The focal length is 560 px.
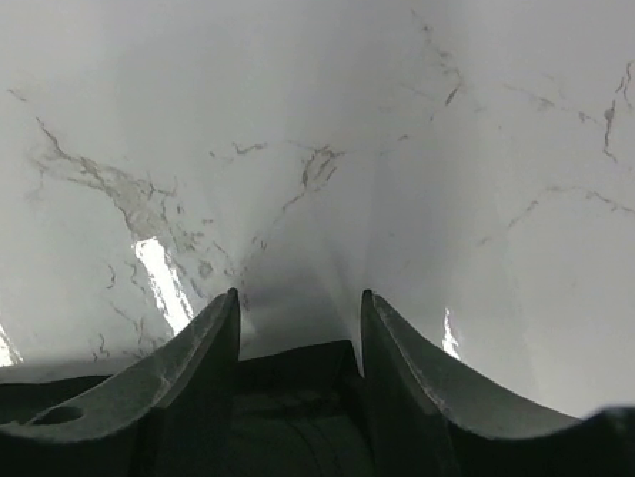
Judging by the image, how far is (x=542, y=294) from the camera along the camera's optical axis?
149 millimetres

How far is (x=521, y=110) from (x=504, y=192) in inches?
0.81

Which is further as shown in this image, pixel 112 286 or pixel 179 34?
pixel 112 286

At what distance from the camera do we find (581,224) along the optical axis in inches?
5.65

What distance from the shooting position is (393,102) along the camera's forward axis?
139 mm

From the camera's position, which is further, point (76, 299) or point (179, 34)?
point (76, 299)

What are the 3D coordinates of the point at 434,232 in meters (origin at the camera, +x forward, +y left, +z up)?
(0.147, -0.031, 0.002)

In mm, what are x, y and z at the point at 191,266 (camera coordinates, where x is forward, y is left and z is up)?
(155, 35, -8)

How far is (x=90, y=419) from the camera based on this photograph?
7.2 centimetres

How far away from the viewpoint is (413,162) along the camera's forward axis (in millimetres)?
143

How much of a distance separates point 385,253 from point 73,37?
0.325ft

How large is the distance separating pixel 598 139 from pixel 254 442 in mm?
128

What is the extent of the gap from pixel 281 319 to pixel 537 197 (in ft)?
0.247

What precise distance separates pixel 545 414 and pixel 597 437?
41 millimetres

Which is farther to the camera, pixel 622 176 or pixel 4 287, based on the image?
pixel 4 287

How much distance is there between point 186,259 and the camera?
155 mm

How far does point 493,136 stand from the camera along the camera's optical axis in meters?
0.140

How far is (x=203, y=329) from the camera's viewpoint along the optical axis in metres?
0.118

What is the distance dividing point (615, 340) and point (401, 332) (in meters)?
0.073

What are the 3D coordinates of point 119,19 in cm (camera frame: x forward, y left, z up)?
(13.9, 5.0, 5.6)

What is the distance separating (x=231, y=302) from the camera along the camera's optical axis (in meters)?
0.142
